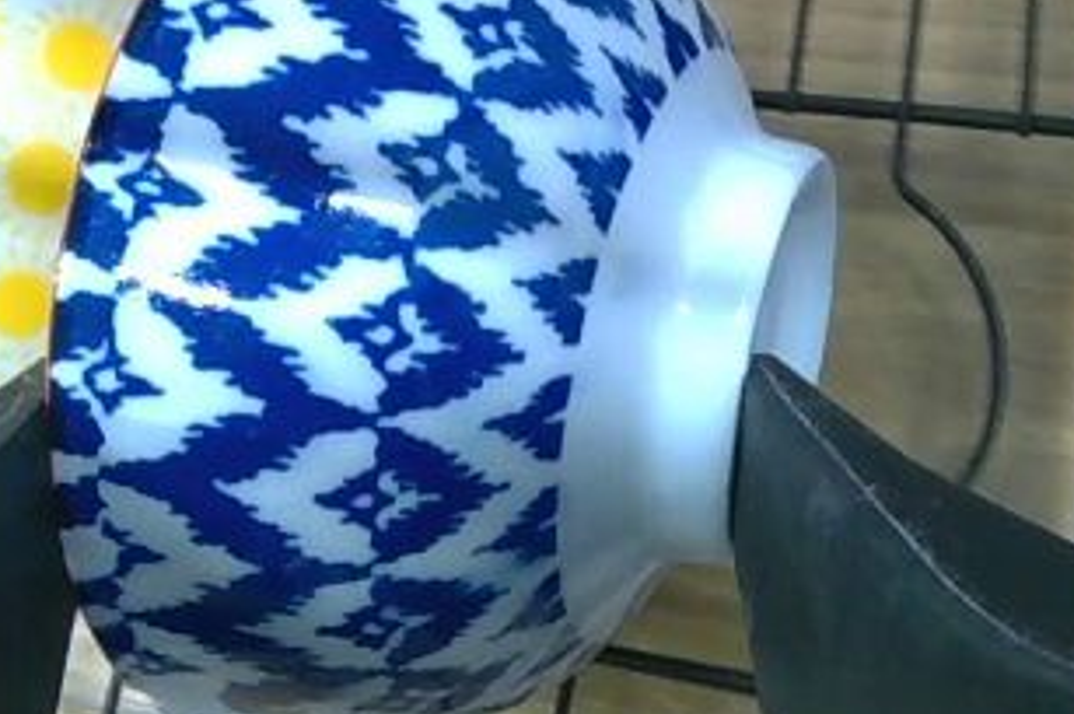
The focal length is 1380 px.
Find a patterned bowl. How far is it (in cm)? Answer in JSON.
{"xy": [442, 236], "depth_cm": 12.0}
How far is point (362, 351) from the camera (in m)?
0.118
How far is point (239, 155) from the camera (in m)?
0.118
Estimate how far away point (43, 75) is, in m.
0.155
